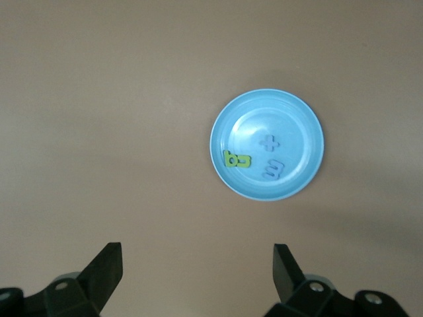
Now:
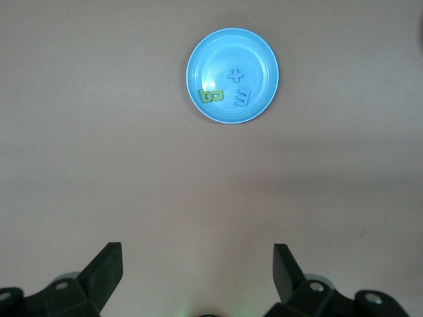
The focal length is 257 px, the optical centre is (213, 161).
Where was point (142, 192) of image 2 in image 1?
[140, 247]
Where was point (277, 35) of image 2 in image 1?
[330, 105]
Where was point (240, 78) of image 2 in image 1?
[274, 147]
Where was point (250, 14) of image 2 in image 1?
[301, 75]
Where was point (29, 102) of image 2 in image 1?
[54, 127]
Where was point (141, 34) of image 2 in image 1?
[174, 78]
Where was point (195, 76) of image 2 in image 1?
[222, 134]
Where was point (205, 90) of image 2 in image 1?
[230, 152]
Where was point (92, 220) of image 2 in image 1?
[85, 261]
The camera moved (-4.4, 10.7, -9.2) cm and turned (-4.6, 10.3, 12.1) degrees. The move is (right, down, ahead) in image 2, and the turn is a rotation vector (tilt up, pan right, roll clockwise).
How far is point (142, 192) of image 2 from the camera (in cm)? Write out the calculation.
Match in image 1: (140, 247)
Lens distortion: small
With the camera's turn undone = (140, 247) rotated by (4.6, -10.3, -12.1) degrees = (109, 248)
Shift in y = 248 - 192 = 56 px
Pixels from centre = 248 - 161 = 87 px
Depth = (focal length * move down - pixels from centre * move ahead) / shift = (257 * 10.7 - 87 * (-9.2)) / 56 = (2749.9 - (-800.4)) / 56 = 3550.3 / 56 = 63.4 cm
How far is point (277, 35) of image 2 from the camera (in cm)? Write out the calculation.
Match in image 1: (330, 105)
Lens distortion: small
With the camera's turn undone = (330, 105) rotated by (4.6, -10.3, -12.1) degrees = (265, 69)
Shift in y = 69 - 35 = 34 px
Pixels from centre = 69 - 161 = -92 px
Depth = (focal length * move down - pixels from centre * move ahead) / shift = (257 * 10.7 - (-92) * (-9.2)) / 34 = (2749.9 - 846.4) / 34 = 1903.5 / 34 = 56.0 cm
